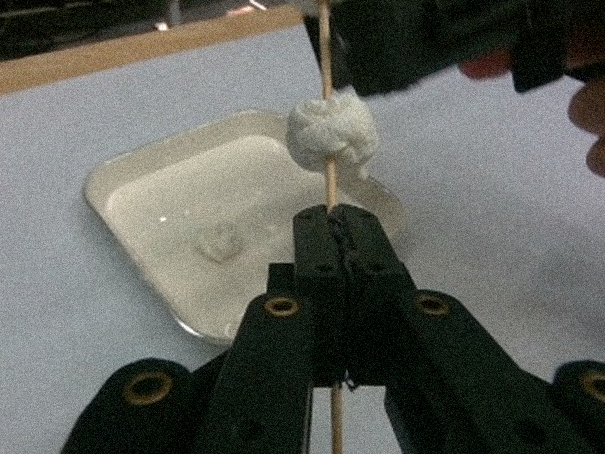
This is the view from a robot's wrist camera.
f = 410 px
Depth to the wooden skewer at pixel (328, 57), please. ~11.9 cm
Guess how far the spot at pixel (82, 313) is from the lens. ~19.7 cm
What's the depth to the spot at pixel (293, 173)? ~28.5 cm
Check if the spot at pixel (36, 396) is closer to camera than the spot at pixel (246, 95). yes
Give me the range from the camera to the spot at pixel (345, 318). ~8.3 cm
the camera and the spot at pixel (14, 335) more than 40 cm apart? no
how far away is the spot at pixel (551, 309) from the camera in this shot ~24.0 cm
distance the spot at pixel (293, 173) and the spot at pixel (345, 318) ~21.1 cm
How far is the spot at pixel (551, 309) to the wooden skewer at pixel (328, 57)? ~20.6 cm
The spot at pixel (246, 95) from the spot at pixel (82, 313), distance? ~22.7 cm
